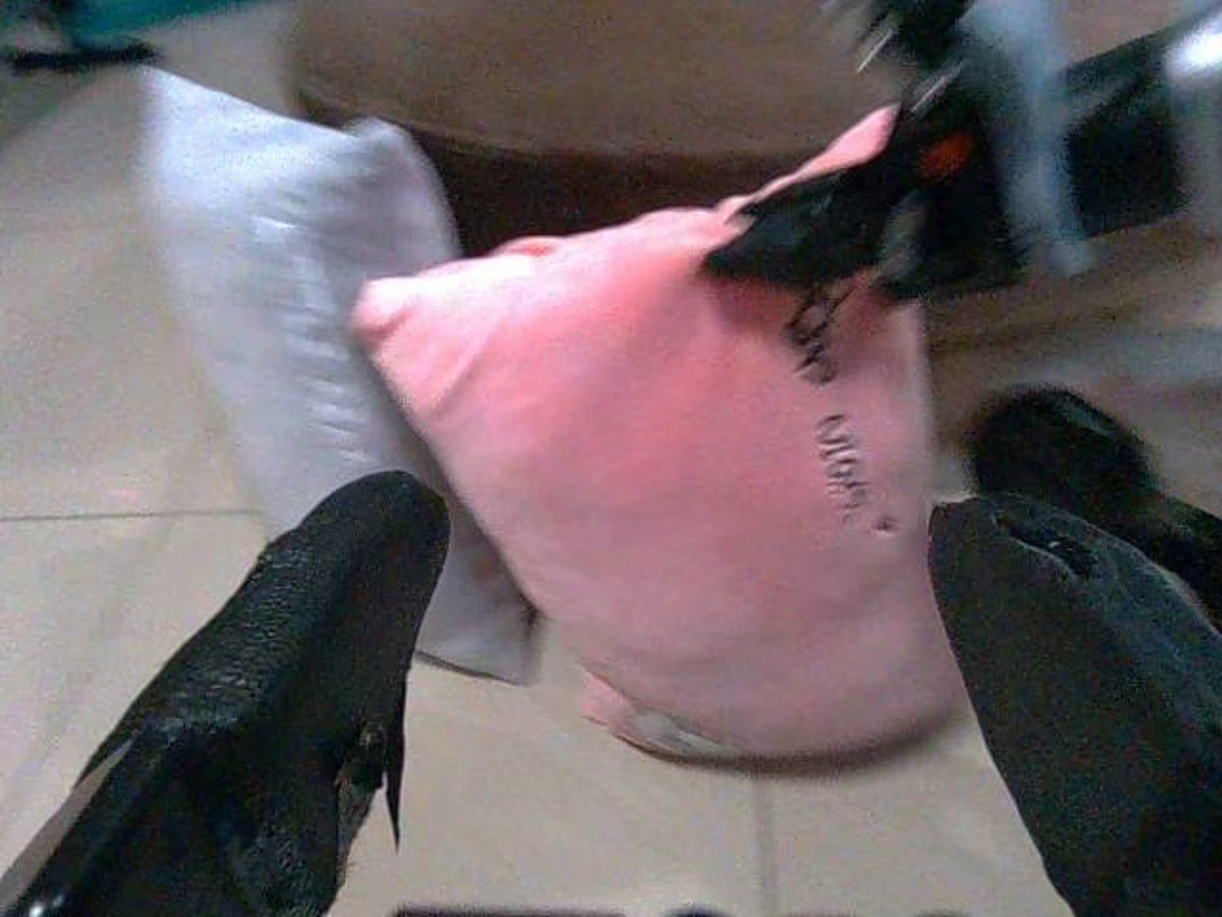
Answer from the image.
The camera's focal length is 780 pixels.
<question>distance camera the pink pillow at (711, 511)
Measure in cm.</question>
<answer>~40.7 cm.</answer>
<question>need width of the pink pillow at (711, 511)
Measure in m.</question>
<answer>~0.247 m.</answer>
